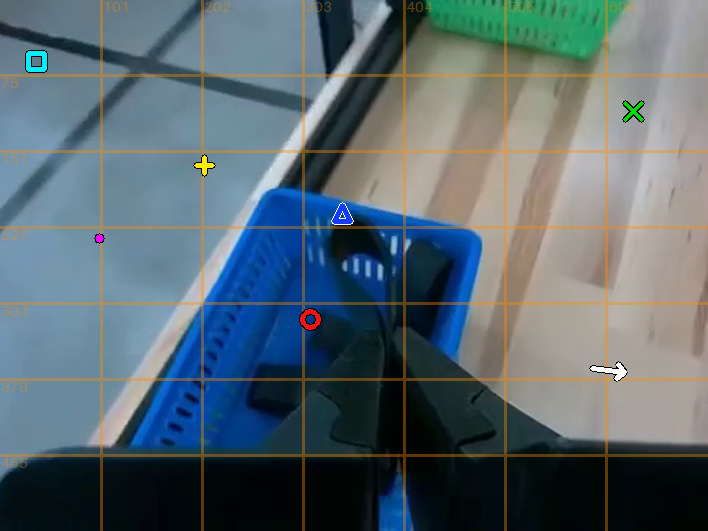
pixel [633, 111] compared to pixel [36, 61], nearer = pixel [633, 111]
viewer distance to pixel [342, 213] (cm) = 24.1
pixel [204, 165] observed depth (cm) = 153.0
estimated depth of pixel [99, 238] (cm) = 142.4
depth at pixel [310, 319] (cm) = 26.6
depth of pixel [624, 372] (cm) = 24.3
